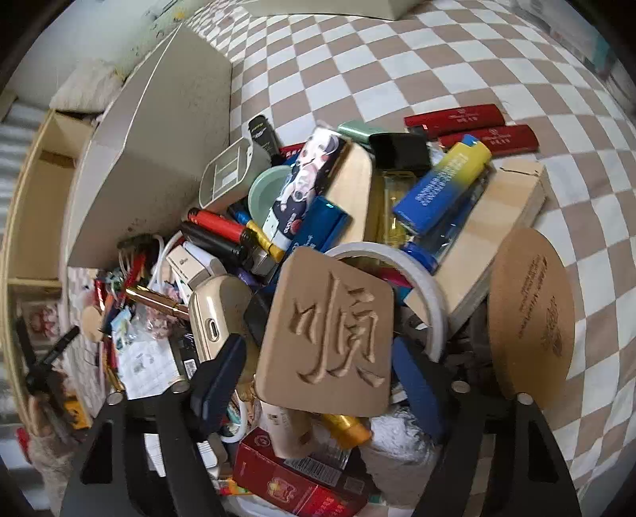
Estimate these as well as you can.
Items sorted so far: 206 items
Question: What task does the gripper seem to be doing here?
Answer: It seems to be picking through or sorting a pile of small mixed items on a table.

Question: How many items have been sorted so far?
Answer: 206 items

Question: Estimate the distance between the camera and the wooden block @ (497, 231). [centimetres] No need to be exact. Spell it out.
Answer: ten centimetres

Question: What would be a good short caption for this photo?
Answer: Gripper over a cluttered pile of small items

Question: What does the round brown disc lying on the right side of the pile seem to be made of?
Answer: Cardboard or cork-like material

